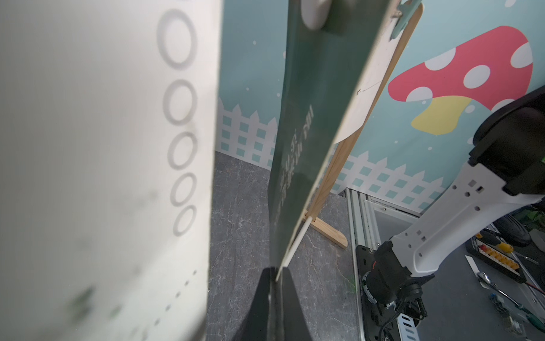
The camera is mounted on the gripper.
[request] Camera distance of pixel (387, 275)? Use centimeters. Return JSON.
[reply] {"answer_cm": 38.0}
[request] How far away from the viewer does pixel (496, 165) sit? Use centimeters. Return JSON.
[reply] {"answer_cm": 23.9}
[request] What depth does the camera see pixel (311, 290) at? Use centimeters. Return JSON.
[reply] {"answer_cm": 42.7}
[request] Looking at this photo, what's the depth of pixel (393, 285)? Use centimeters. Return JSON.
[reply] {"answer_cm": 37.1}
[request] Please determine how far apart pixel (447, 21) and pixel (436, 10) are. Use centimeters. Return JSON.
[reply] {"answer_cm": 3.4}
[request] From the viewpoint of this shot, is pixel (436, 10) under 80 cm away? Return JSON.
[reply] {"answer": true}
